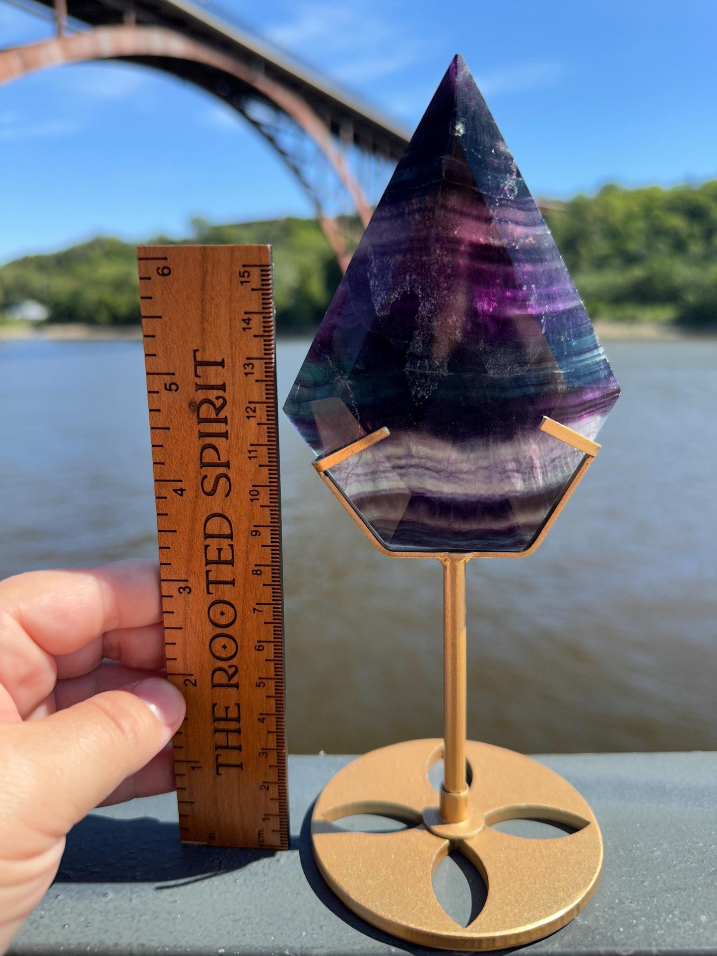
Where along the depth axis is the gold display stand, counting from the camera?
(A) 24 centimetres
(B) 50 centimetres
(A) 24 centimetres

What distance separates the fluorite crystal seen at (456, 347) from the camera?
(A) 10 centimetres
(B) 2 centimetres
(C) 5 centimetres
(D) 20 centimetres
(D) 20 centimetres

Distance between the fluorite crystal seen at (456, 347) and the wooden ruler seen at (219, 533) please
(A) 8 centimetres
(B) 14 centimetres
(A) 8 centimetres

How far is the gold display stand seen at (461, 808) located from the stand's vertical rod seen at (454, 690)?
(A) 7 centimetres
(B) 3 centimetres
(B) 3 centimetres

